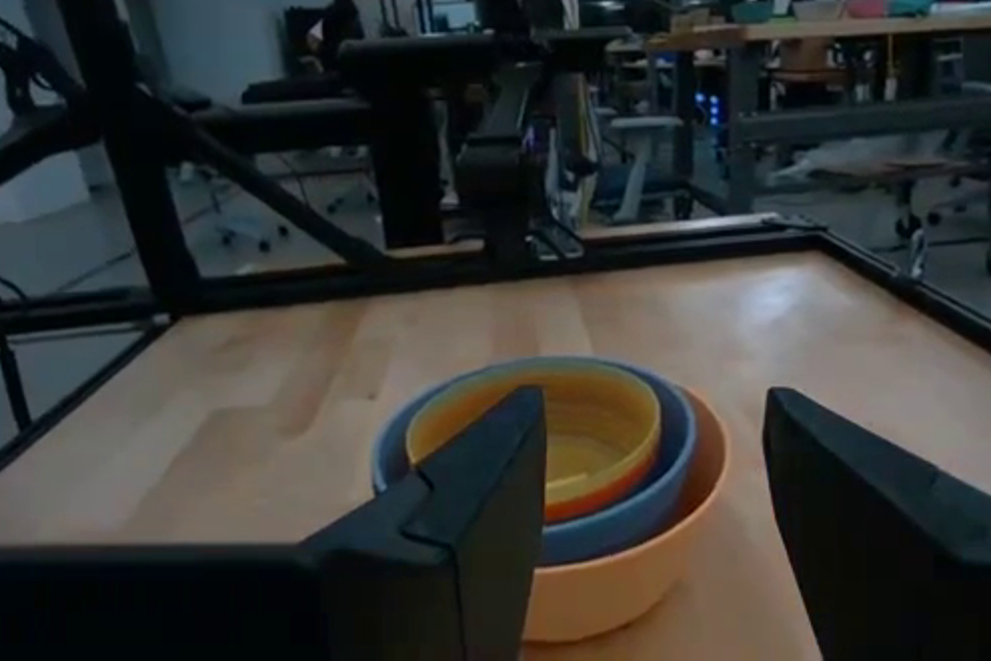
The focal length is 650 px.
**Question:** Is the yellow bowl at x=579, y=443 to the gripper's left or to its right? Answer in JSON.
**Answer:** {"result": "left"}

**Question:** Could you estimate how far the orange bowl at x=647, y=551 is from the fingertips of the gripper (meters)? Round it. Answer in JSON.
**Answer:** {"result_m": 0.16}

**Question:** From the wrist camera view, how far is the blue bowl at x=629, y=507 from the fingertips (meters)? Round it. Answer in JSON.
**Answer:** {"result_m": 0.15}

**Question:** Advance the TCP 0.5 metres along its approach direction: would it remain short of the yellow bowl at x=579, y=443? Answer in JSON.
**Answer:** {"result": false}

